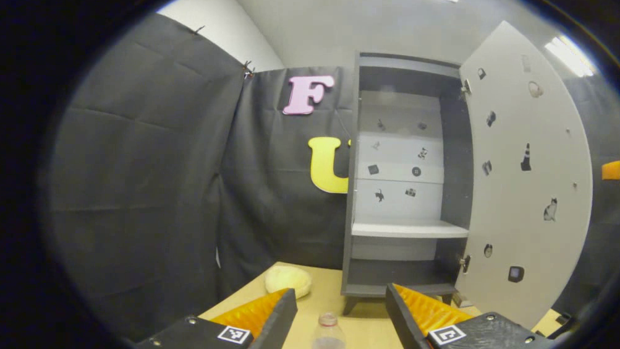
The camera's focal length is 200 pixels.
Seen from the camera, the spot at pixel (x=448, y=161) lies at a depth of 61.7 centimetres.
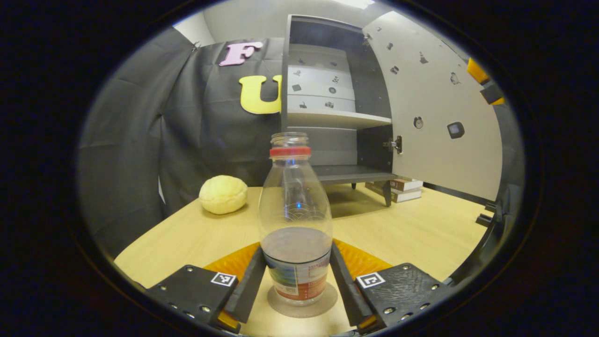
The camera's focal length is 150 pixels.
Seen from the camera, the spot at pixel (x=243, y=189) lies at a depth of 46.0 centimetres.
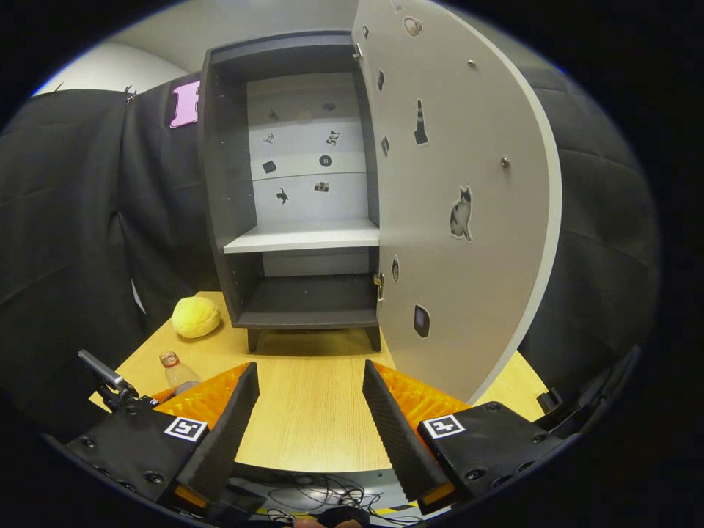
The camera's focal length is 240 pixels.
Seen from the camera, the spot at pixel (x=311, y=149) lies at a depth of 61.1 centimetres.
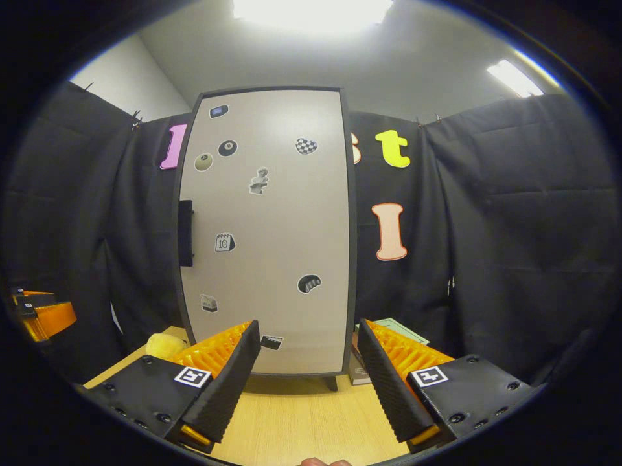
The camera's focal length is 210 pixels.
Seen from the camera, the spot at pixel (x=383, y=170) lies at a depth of 99.9 centimetres.
